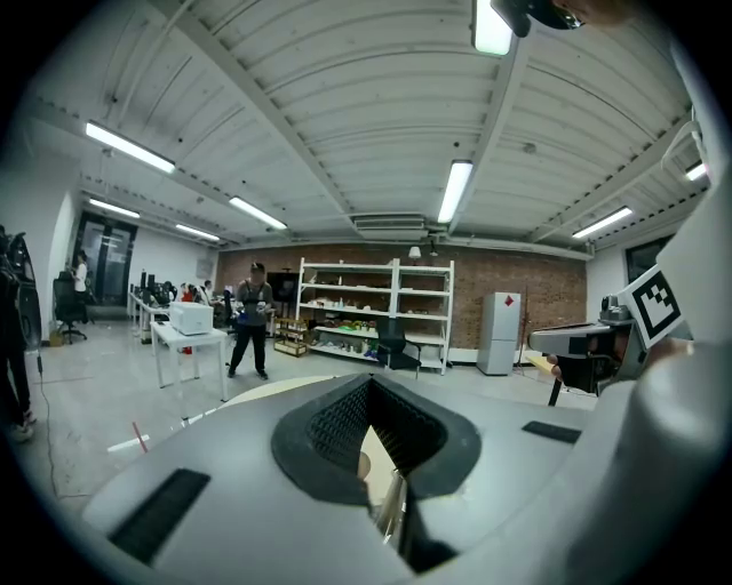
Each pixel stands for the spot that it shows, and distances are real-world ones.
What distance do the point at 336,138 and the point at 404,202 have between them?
1536 mm

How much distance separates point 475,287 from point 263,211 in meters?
4.19

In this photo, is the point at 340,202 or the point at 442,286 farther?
the point at 442,286

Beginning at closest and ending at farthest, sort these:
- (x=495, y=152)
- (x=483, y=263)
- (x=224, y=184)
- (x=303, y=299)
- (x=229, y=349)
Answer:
(x=495, y=152)
(x=224, y=184)
(x=229, y=349)
(x=483, y=263)
(x=303, y=299)

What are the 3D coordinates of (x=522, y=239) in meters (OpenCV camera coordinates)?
(3.500, -1.190, 3.091)

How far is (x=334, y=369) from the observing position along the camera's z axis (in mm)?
2695

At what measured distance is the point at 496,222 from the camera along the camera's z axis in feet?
9.10

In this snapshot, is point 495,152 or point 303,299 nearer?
point 495,152

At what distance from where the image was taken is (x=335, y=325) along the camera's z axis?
3.43m

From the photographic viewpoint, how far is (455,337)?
3269 millimetres

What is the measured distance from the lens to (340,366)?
9.386 ft

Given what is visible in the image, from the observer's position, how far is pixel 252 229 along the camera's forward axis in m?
3.98

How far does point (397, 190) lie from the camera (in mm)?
2356

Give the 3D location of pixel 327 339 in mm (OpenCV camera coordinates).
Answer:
(-865, 1036, 3564)

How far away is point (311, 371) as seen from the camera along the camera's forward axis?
2523 millimetres

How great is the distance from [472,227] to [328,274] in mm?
3326

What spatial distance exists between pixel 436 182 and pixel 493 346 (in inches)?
111.44
